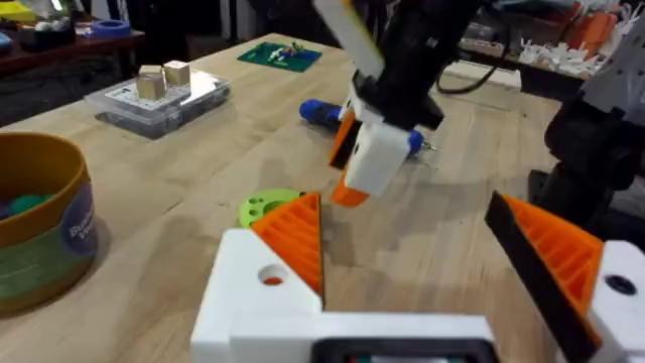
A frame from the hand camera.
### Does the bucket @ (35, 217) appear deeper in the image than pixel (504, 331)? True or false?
False.

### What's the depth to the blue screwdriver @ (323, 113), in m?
0.596

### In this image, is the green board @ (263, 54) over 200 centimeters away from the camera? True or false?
False.

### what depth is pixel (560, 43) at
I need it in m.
1.748

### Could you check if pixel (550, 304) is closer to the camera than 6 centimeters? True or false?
False.

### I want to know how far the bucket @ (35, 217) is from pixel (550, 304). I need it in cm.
30.5

